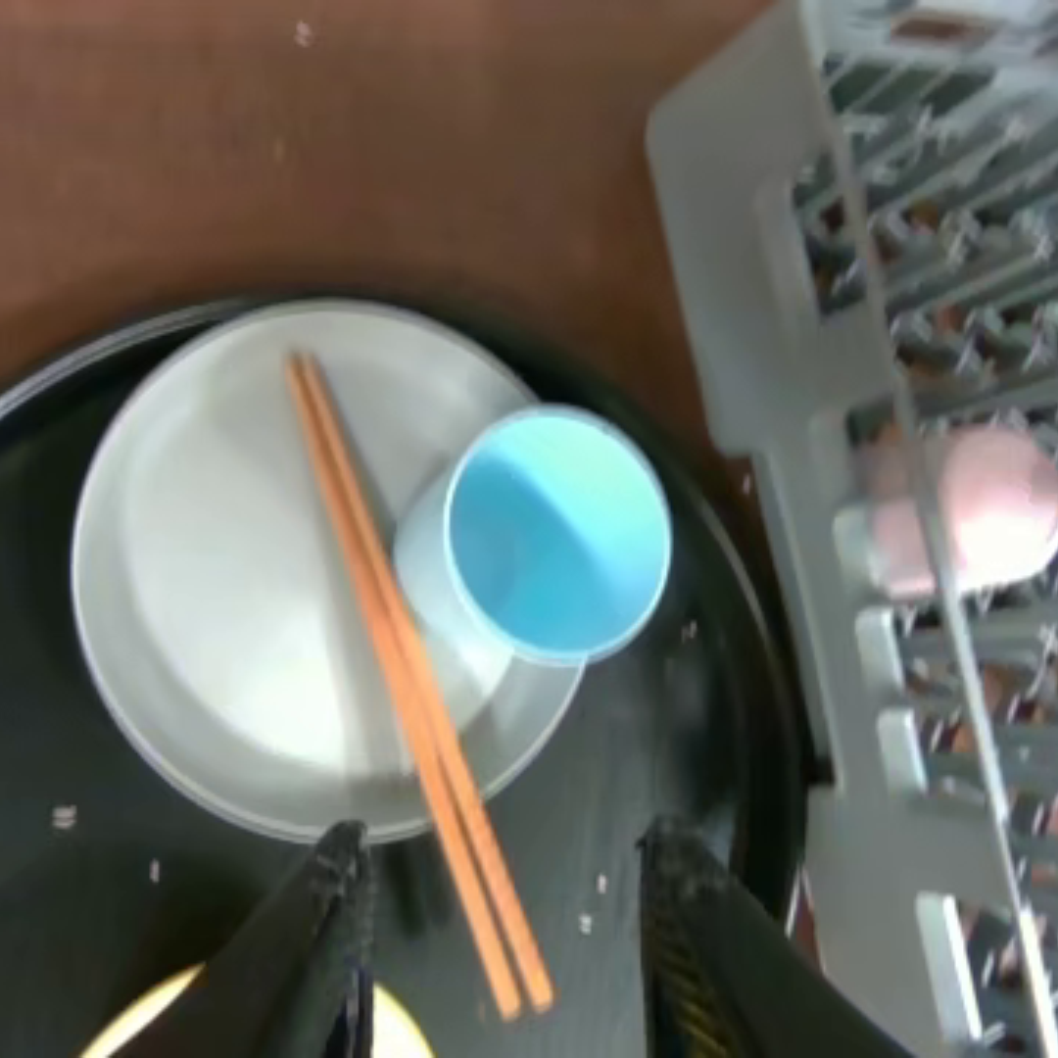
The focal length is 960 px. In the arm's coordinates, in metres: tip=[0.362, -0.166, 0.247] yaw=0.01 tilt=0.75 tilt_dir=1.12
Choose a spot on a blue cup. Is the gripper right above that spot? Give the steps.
Blue cup: pixel (530, 548)
Spot straight below the gripper: (224, 764)
Offset right in the picture ≈ 0.091 m
Offset up in the picture ≈ 0.074 m
Picture right, in the arm's axes = (cos(yaw), sin(yaw)) = (cos(0.01), sin(0.01)) = (1.000, 0.010)
Picture up, in the arm's axes = (-sin(yaw), cos(yaw)) = (-0.010, 1.000)
Move = offset right × picture right + offset up × picture up = 0.091 × (1.000, 0.010) + 0.074 × (-0.010, 1.000) = (0.090, 0.075) m
Goal = tip + move = (0.362, -0.166) + (0.090, 0.075) = (0.452, -0.091) m
Distance to move = √(0.090² + 0.075²) = 0.117 m
Lined up (within 0.02 m)? 0.117 ≥ 0.02, so no
